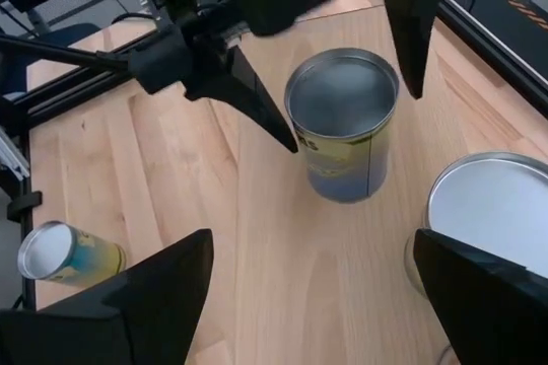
(1) Measured only along the gripper's pointing direction, how far away from the fingertips is the tuna can @ (507, 206)?
Solution: Approx. 2 inches
(2) So is the tuna can @ (507, 206) left of the fingers, or right of them?
Solution: Right
